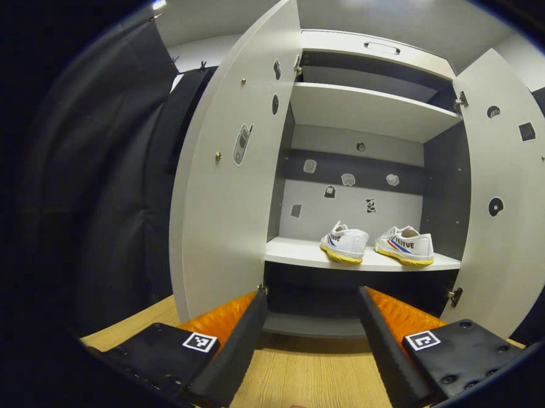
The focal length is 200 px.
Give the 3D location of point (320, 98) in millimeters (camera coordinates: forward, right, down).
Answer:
(446, 115, -317)

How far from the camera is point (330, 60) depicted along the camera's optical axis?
421mm

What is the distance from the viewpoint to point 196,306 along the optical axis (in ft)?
0.514

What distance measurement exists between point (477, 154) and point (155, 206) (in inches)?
47.22

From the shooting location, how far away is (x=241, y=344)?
0.280ft

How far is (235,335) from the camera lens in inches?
3.46

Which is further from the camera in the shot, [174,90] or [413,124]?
[174,90]

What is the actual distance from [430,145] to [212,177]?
684mm

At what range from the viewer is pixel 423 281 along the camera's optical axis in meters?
0.442

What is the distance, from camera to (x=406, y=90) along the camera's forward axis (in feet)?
1.456

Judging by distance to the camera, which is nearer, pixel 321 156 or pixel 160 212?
pixel 321 156

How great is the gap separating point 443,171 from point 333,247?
17.25 inches

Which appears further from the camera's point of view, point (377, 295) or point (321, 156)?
point (321, 156)

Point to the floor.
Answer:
(311, 378)

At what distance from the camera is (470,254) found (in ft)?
0.877

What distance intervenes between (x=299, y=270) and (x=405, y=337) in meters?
0.596

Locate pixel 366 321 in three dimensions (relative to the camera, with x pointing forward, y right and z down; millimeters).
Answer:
(103, 60, 94)

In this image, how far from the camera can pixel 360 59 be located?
0.378 meters
